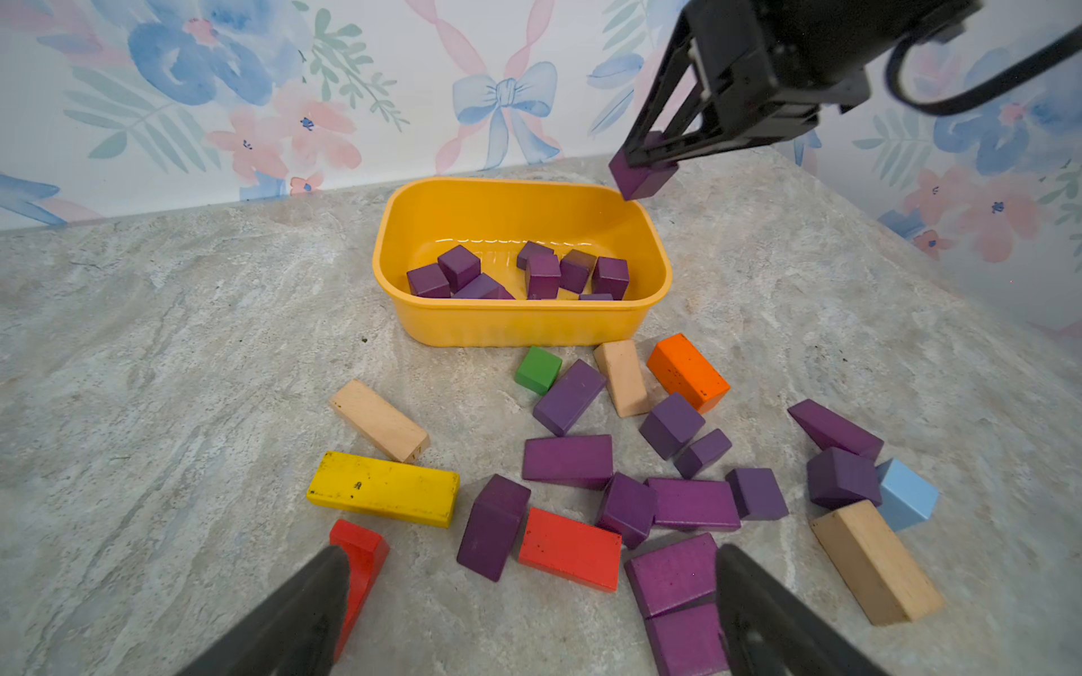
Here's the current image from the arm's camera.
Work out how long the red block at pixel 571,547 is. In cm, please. 6.0
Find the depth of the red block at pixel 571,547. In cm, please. 23.0
